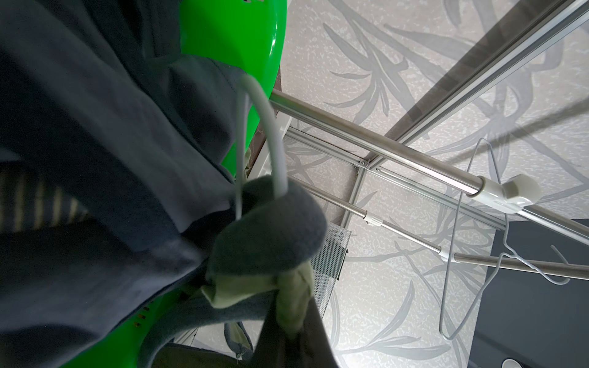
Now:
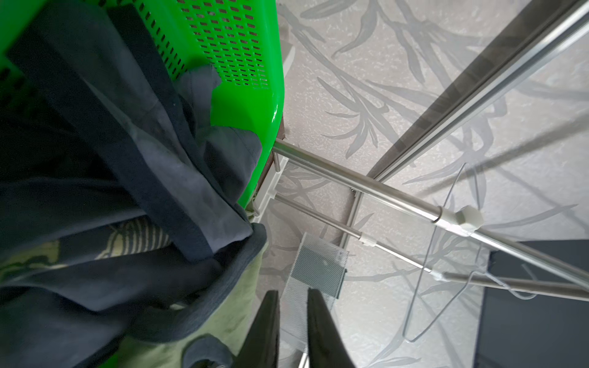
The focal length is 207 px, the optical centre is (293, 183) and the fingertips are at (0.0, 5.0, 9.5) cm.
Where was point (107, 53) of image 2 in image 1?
out of view
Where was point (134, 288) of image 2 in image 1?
out of view
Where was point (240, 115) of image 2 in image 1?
[224, 46]
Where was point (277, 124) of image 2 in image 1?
[275, 63]
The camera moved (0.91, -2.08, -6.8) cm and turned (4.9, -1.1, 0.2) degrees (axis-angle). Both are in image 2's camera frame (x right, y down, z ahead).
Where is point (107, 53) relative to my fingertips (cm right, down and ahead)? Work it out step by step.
In image 1: out of view, so can't triangulate
Estimated depth ≈ 12.5 cm
Right of the camera ≈ -11.3 cm
Down from the camera ≈ -7.4 cm
From the fingertips = (right, down, depth) − fingertips = (-11.3, -7.4, 12.5) − (0.0, 5.0, 9.5) = (-11.3, -12.4, 3.0) cm
Between the fingers? no
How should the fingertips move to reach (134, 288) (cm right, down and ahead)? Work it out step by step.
In image 1: out of view, so can't triangulate
Estimated depth ≈ 12.3 cm
Right of the camera ≈ -9.5 cm
Down from the camera ≈ 5.9 cm
From the fingertips = (right, down, depth) − fingertips = (-9.5, 5.9, 12.3) − (0.0, 5.0, 9.5) = (-9.5, 0.9, 2.8) cm
Between the fingers? no
